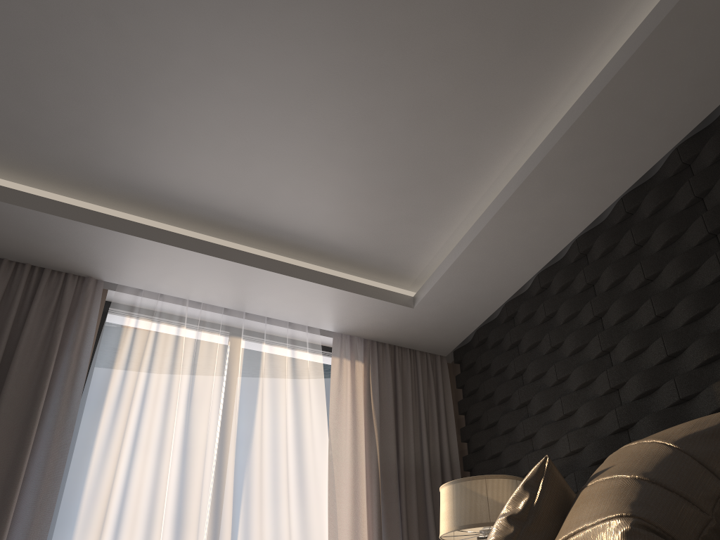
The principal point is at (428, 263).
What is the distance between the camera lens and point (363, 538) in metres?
3.69

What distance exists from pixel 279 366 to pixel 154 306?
0.85m

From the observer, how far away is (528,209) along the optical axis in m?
3.28

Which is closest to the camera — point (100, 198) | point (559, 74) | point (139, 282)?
point (559, 74)

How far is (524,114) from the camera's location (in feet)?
9.64

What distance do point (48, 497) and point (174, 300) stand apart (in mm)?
1277

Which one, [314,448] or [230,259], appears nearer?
[230,259]

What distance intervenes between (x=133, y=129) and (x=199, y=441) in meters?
1.73

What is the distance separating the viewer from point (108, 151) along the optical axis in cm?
299

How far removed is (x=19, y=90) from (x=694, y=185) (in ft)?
9.75

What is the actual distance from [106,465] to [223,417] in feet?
2.20

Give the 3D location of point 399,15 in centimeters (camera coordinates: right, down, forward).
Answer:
(-11, -98, 245)

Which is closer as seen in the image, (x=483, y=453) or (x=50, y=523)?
(x=50, y=523)

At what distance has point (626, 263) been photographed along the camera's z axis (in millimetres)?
3121

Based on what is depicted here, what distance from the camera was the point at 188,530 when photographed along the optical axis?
3223 mm

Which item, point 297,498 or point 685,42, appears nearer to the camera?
point 685,42

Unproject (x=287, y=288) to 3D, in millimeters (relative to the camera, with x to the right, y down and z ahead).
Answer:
(-868, 153, 3813)

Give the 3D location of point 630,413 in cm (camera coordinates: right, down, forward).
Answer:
(95, 70, 290)

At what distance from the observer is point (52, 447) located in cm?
304

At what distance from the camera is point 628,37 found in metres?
2.60

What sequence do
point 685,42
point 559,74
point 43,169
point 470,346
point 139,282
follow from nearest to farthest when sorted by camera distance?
1. point 685,42
2. point 559,74
3. point 43,169
4. point 139,282
5. point 470,346

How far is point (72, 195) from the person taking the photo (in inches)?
128

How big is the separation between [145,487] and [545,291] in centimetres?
249
